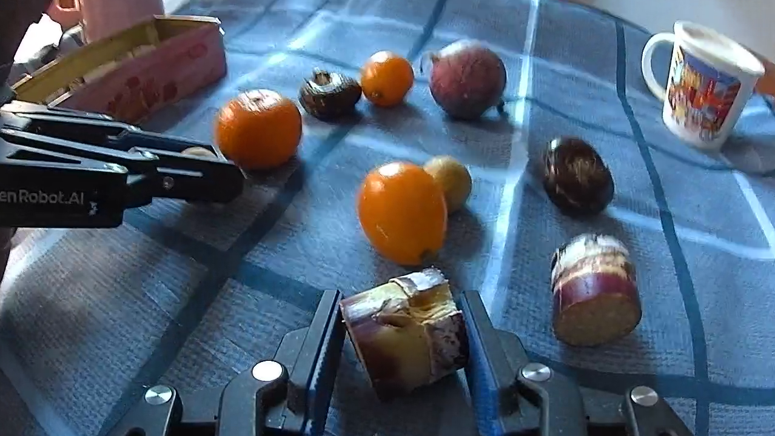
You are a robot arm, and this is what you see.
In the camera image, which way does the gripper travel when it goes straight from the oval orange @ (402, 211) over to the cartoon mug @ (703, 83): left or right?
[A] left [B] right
[B] right
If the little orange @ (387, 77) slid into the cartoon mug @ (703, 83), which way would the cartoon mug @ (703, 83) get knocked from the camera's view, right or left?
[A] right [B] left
[A] right
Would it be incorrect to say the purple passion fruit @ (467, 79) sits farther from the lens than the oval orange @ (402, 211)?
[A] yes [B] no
[B] no
